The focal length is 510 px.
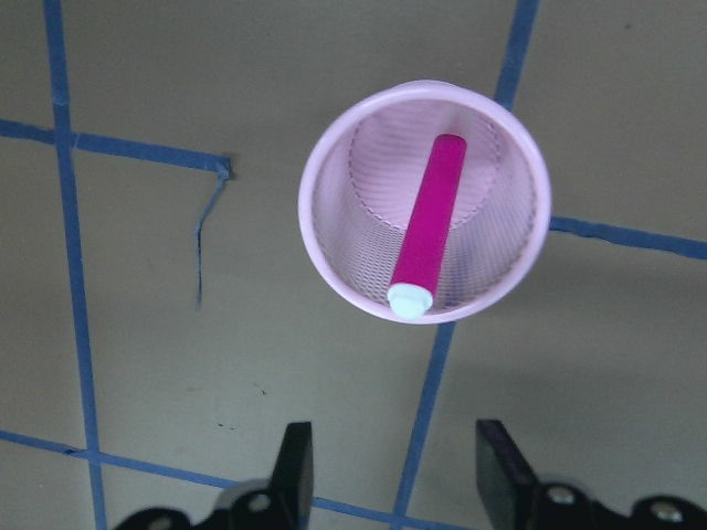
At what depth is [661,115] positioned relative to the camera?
25.2 cm

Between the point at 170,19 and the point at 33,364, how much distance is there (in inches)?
10.33

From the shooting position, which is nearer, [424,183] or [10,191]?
[424,183]

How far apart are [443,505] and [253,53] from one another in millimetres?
326

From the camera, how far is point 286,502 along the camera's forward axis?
0.373 ft

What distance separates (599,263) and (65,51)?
0.314 meters

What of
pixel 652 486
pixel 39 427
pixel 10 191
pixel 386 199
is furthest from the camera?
pixel 39 427

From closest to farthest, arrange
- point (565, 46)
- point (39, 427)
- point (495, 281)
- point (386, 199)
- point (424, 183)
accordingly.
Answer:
point (495, 281), point (424, 183), point (565, 46), point (386, 199), point (39, 427)

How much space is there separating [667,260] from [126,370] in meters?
0.349

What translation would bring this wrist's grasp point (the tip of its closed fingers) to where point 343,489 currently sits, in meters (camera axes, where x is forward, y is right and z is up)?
(0.220, -0.021, -0.109)

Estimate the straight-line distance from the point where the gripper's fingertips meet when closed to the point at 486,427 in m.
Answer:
0.030

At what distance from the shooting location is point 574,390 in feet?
1.056

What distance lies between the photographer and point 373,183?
28.1 centimetres

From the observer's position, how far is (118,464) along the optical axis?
39.8 centimetres

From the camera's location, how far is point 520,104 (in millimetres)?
258

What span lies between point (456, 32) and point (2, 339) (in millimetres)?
360

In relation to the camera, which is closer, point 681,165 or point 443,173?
point 443,173

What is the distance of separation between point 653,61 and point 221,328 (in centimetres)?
28.3

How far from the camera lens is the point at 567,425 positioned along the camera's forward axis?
0.333m

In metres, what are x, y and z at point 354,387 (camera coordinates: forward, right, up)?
(0.341, -0.001, -0.081)

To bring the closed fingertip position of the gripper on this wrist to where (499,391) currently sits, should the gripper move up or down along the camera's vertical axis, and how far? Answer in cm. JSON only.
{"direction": "down", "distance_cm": 2.3}

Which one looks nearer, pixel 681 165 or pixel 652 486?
pixel 681 165

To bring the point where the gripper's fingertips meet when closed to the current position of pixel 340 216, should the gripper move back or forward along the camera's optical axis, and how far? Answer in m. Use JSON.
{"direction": "forward", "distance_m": 0.081}

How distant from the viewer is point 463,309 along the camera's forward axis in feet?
0.665

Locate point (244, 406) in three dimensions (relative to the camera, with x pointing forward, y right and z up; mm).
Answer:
(360, -78, -99)

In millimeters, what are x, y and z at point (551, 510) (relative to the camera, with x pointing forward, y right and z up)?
(105, 40, -50)

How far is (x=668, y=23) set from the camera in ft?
0.775
